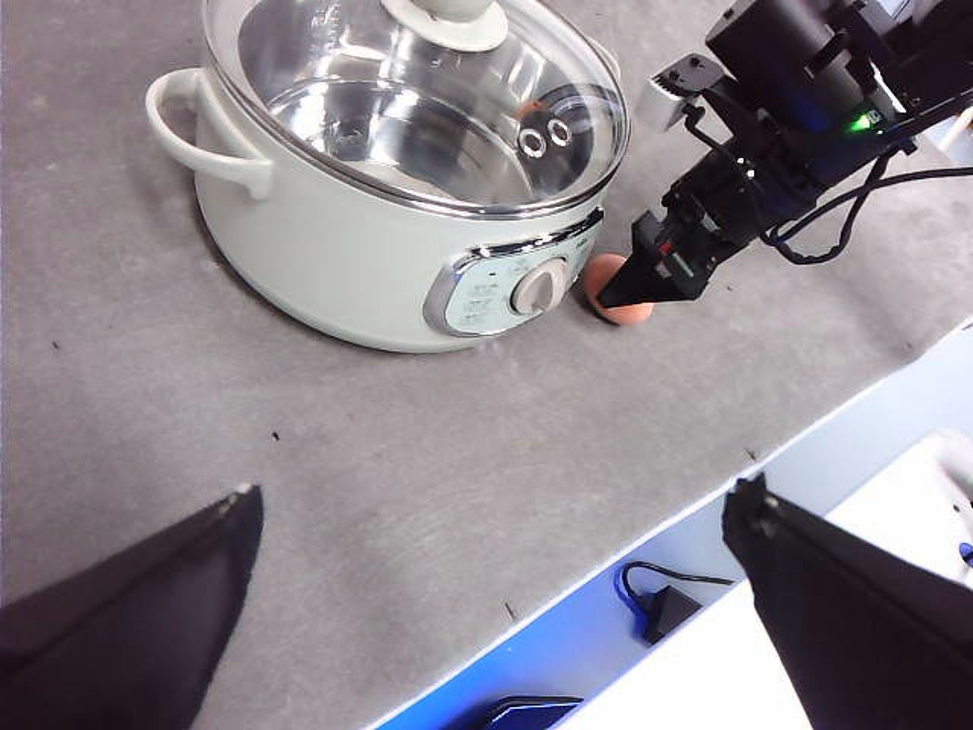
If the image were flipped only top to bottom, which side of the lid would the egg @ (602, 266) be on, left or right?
right

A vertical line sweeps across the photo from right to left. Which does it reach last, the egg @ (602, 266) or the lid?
the lid

